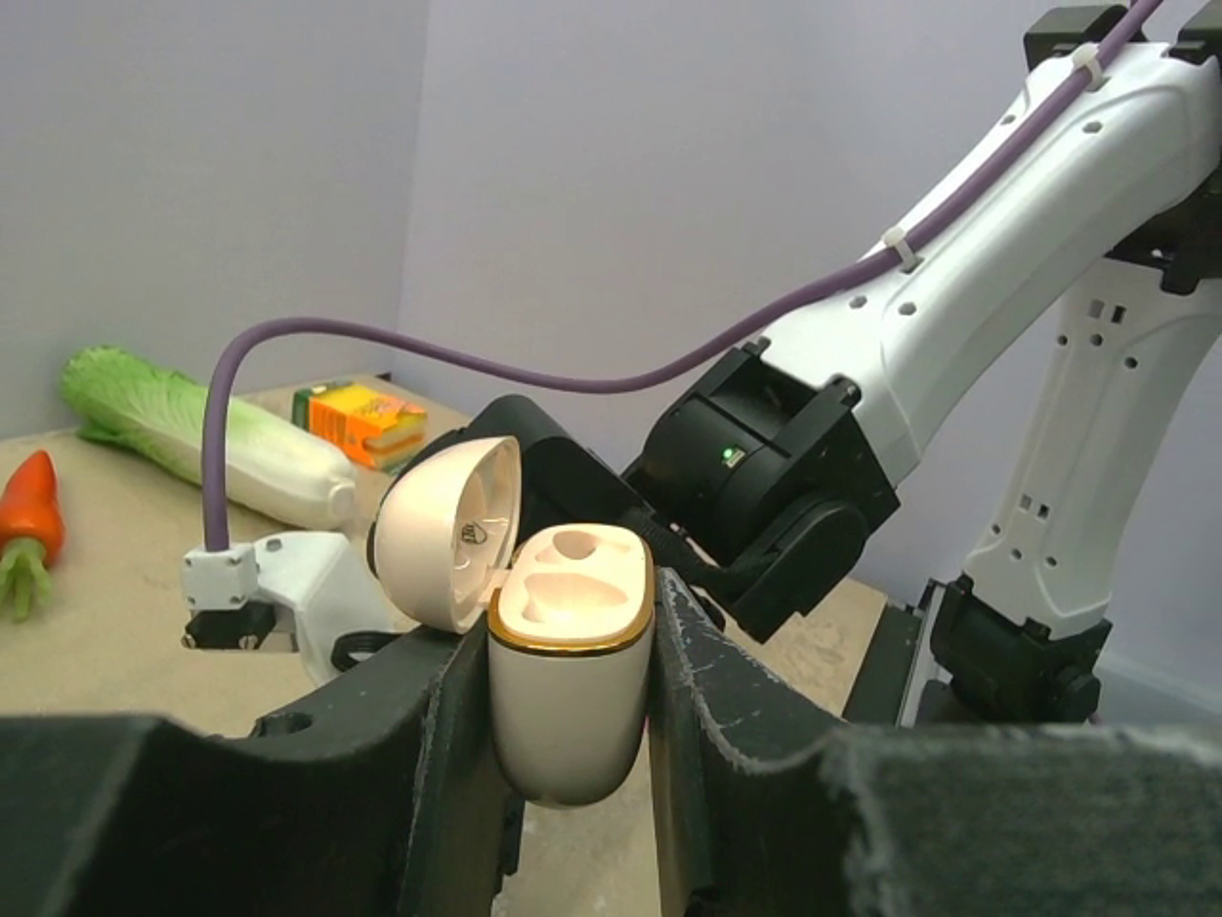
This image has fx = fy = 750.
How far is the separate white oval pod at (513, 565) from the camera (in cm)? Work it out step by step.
Real span: about 5.1 cm
Opposite edges: (441, 454), (636, 753)
Span in the image = sqrt((636 - 441)^2 + (753 - 454)^2) = 357 px
Depth = focal length * real span / span in the image = 750 * 5.1 / 357 = 10.7 cm
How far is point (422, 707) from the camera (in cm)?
7.8
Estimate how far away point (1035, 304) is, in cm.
27.4
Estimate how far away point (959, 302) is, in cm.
25.7
